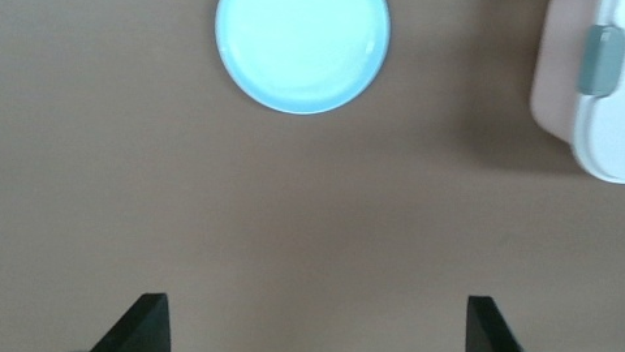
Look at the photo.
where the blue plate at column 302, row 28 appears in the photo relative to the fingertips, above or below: above
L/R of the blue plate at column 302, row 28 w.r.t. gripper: left
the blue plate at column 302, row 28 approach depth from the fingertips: 41.5 centimeters
